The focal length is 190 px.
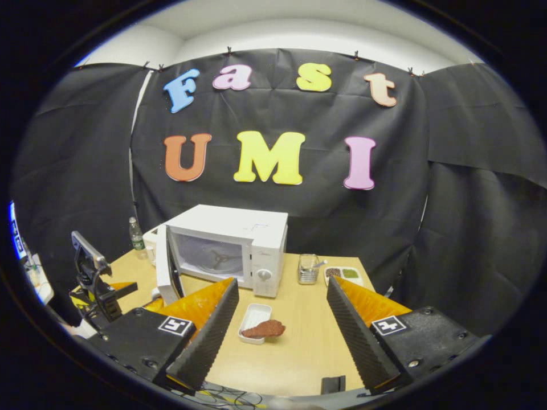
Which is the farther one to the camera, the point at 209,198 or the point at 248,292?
the point at 209,198

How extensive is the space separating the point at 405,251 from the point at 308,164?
84.5 cm

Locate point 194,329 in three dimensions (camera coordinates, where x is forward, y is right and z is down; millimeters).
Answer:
(66, -42, 72)

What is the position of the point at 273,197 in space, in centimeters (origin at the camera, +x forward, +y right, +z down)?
(96.7, 0.1, -4.6)

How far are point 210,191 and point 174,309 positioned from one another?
3.178 feet

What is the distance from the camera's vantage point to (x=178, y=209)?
102.9 centimetres

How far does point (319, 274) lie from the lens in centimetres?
71.3

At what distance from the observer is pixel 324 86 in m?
0.77

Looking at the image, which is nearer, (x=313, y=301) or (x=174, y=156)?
(x=313, y=301)

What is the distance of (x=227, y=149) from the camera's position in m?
0.93

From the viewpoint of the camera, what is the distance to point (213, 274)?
620 millimetres

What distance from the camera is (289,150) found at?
910mm

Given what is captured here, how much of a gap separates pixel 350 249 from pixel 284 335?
2.310 feet

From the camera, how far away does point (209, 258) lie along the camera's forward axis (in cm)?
71.9

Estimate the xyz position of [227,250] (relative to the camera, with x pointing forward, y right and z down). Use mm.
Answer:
(796, -214, 237)

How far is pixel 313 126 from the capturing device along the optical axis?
0.86m

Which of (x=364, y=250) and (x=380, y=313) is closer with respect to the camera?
(x=380, y=313)

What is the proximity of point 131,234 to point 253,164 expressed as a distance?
2.441 ft

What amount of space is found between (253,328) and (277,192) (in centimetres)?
73.8

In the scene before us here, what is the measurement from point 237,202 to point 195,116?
2.106ft

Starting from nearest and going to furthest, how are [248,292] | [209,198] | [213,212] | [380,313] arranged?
[380,313] < [248,292] < [213,212] < [209,198]

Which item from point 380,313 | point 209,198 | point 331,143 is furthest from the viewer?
point 209,198

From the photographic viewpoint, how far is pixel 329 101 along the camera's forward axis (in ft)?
2.63
